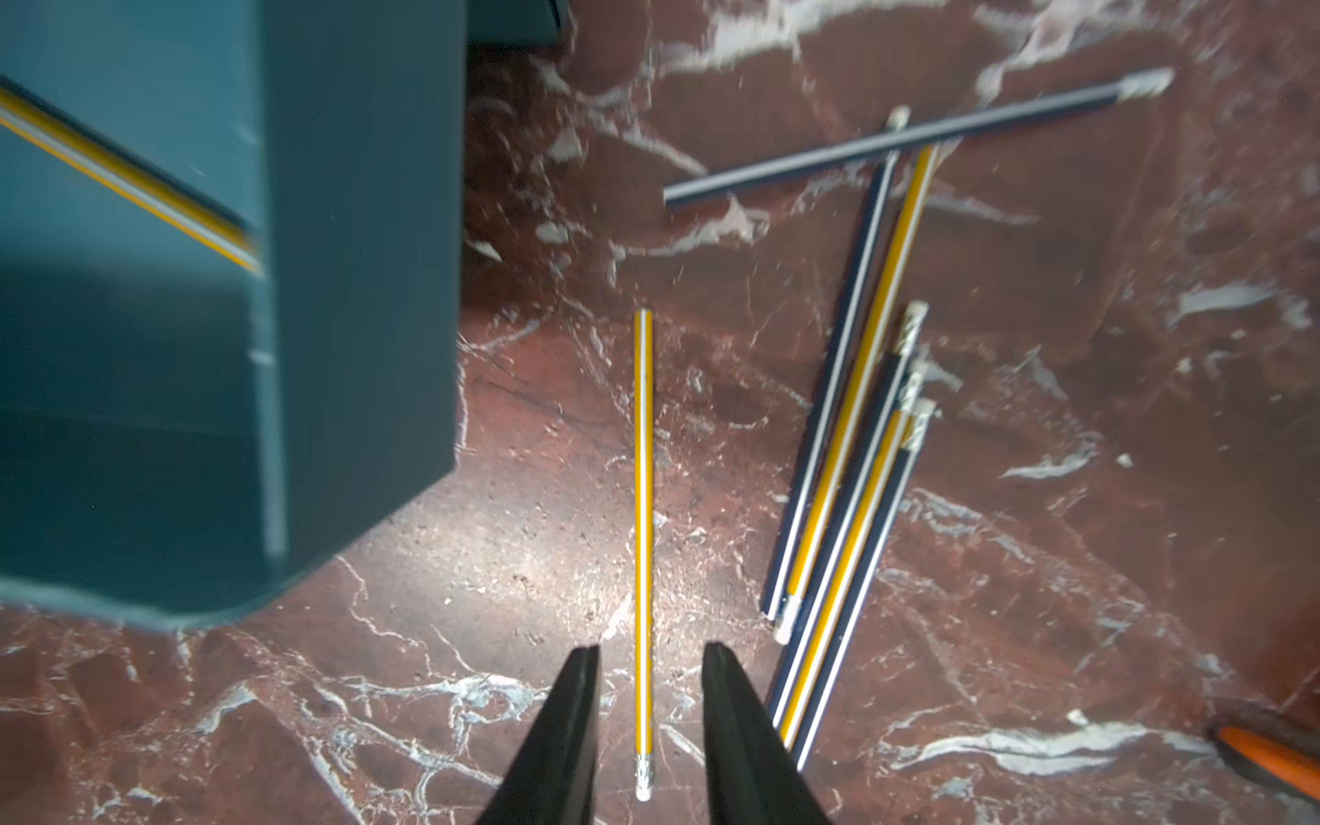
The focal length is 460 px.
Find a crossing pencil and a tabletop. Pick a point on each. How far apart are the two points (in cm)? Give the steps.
Crossing pencil: pixel (915, 138), depth ≈ 17.5 cm
Tabletop: pixel (1001, 572), depth ≈ 18.8 cm
Difference across the image ≈ 16.3 cm
Depth difference = 18.8 - 17.5 = 1.3 cm
Straight-line distance = sqrt(difference across the image^2 + depth difference^2) = sqrt(16.3^2 + 1.3^2) = 16.4 cm
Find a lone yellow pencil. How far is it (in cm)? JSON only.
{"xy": [644, 535], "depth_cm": 19.0}
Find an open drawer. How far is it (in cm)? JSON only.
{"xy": [358, 287], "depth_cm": 7.5}
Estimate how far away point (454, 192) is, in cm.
10.6
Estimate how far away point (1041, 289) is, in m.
0.180
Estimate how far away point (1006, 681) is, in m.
0.191
